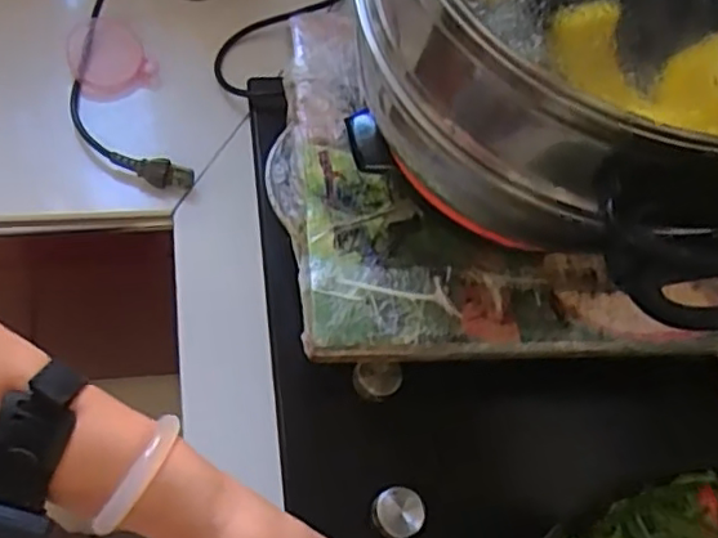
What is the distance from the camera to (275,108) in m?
0.72

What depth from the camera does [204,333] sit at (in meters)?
0.78

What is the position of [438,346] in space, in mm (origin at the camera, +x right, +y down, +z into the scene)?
(56, 60, 570)

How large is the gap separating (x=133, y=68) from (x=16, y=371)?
46.2 cm

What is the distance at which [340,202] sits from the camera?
0.59 metres

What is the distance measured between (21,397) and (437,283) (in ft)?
1.11

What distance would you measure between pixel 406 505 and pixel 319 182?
0.858 ft

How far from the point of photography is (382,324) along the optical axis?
0.56 m

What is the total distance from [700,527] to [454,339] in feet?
0.64

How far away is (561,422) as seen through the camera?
75.4 centimetres

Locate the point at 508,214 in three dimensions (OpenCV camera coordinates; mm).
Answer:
(87, -33, 464)

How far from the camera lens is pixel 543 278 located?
24.13 inches

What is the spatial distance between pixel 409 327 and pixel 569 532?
0.572 ft

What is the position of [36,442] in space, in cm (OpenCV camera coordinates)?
(-16.0, 8.6, 33.8)

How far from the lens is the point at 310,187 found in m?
0.59

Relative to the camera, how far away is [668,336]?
1.995 ft

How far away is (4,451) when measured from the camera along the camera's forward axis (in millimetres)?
334
